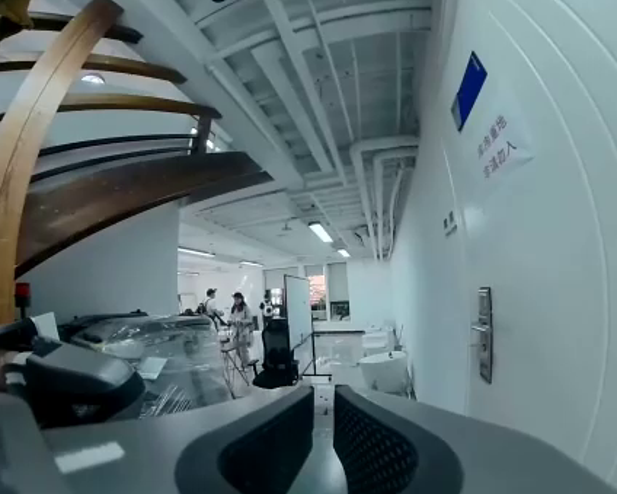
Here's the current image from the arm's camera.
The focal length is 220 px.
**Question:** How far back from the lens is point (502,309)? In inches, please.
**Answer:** 19.8 inches

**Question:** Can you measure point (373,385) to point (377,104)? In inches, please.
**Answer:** 127.6 inches

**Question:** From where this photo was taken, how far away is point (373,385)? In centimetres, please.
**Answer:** 259.2 centimetres

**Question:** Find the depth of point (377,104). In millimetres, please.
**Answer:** 1605 millimetres

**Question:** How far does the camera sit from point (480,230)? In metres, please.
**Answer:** 0.654 metres

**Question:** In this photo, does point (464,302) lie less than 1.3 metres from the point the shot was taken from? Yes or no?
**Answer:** yes

